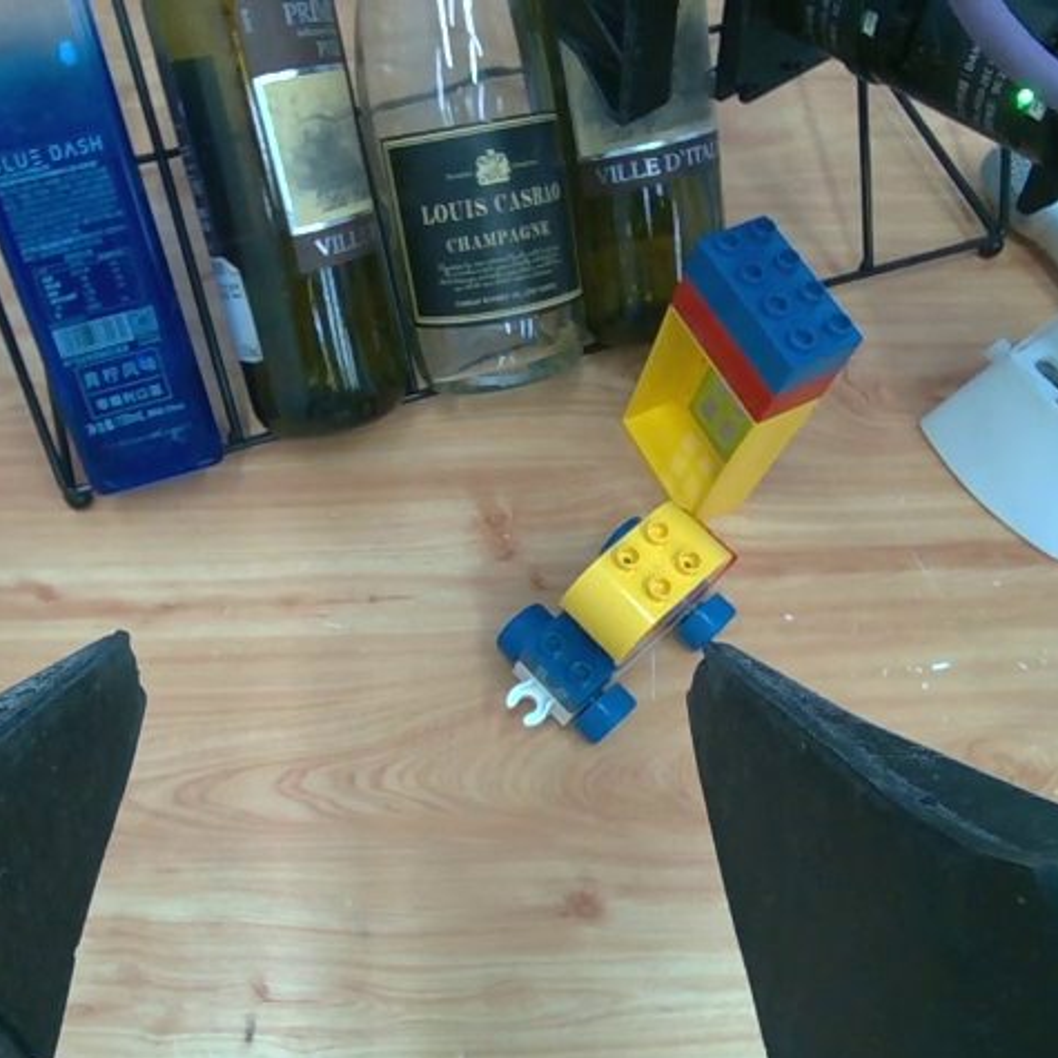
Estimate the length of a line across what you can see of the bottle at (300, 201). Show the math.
Actual size ≈ 7.1 cm
Endpoints: (203, 224), (370, 185)
Size in pixels = √((370 - 203)² + (224 - 185)²) = 171 px
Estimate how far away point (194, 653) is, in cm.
42.8
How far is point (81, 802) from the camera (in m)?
0.12
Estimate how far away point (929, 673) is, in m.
0.43
